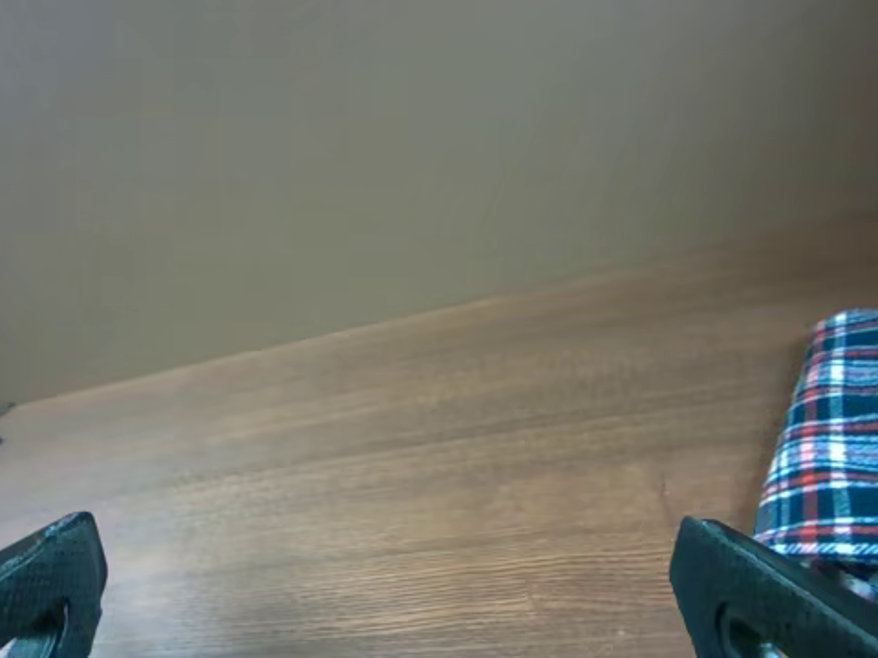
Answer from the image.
(1) How far should the hand move laterally to line up with the plaid shirt at pixel (877, 494), in centimetres? A rough figure will do. Say it as you would aloud.
Solution: Right: twenty centimetres
(2) Along the approach direction, how far is the plaid shirt at pixel (877, 494) past the fingertips, in centimetres? A rough figure will do. Say it as you would aloud.
Solution: Thirteen centimetres
